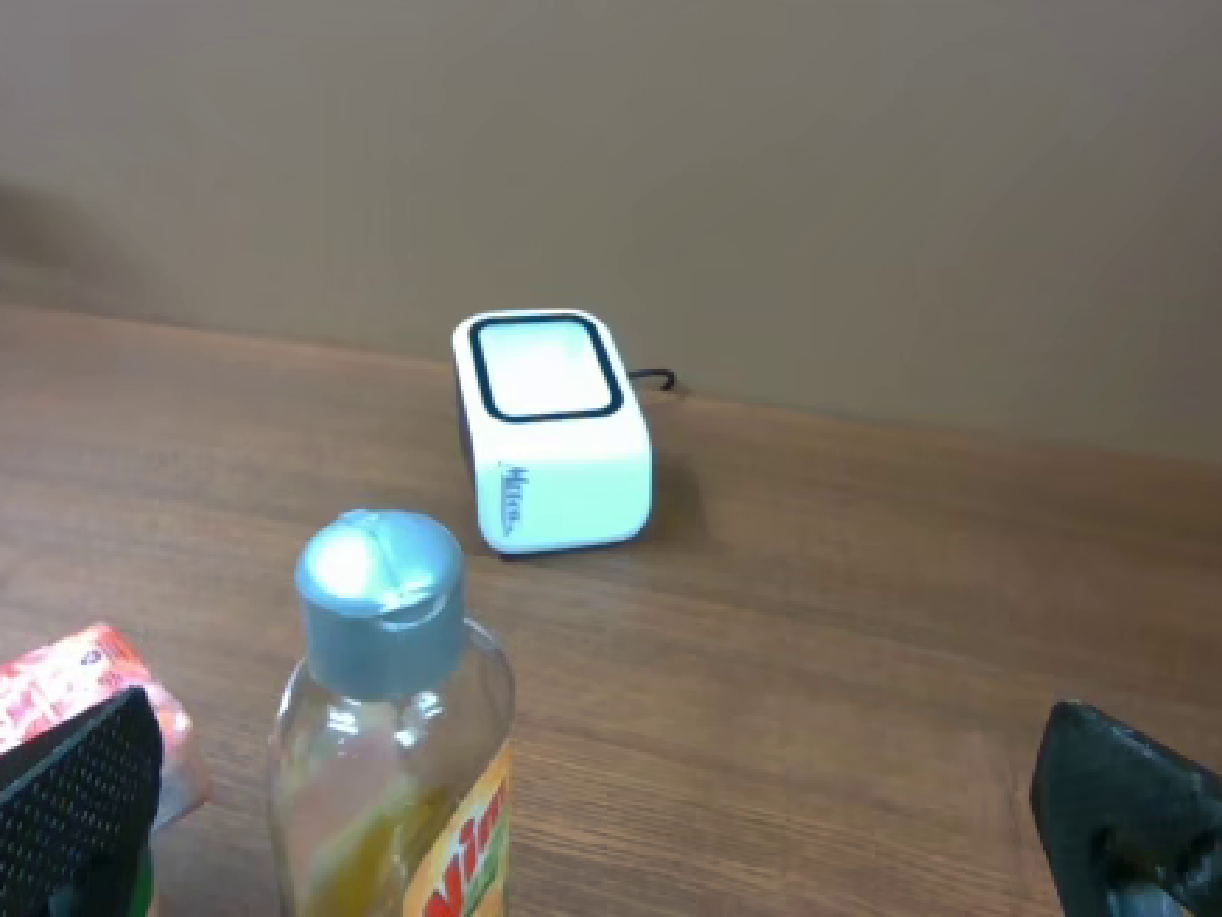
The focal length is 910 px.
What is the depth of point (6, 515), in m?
0.471
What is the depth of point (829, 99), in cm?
54.2
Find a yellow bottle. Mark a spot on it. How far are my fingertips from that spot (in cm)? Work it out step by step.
Where the fingertips would meet: pixel (595, 745), depth ≈ 9.5 cm
Yellow bottle: pixel (398, 697), depth ≈ 17.1 cm
Ahead = object depth - fingertip depth = 17.1 - 9.5 = 7.6 cm
Right of the fingertips ≈ -3.7 cm
Down from the fingertips ≈ 1.9 cm
Straight-line distance = √(ahead² + right² + down²) = √(7.6² + (-3.7)² + 1.9²) = 8.7 cm
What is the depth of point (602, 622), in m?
0.414
